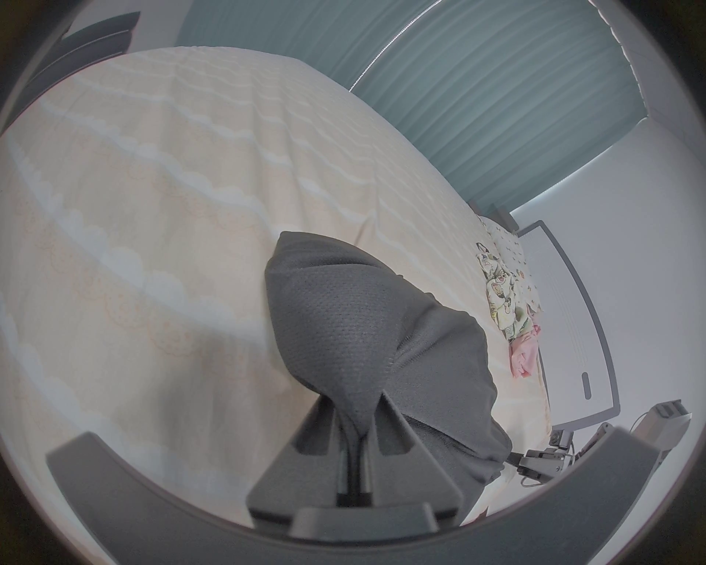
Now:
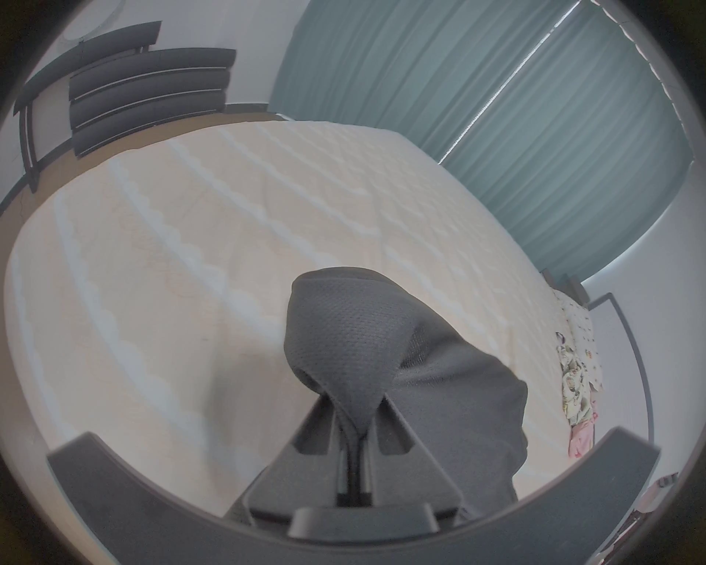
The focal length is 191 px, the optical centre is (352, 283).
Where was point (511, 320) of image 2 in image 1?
[381, 188]
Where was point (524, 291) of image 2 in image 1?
[426, 188]
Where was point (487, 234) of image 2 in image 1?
[379, 134]
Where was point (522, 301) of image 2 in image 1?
[418, 190]
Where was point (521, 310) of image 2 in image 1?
[411, 194]
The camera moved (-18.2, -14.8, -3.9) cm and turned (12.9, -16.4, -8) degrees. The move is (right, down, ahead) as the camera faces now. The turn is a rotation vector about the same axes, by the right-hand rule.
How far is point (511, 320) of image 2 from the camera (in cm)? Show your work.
In image 1: (381, 188)
Lens distortion: too large to triangulate
Depth ≈ 31.7 cm
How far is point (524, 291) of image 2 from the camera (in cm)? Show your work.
In image 1: (426, 188)
Lens distortion: too large to triangulate
Depth ≈ 48.5 cm
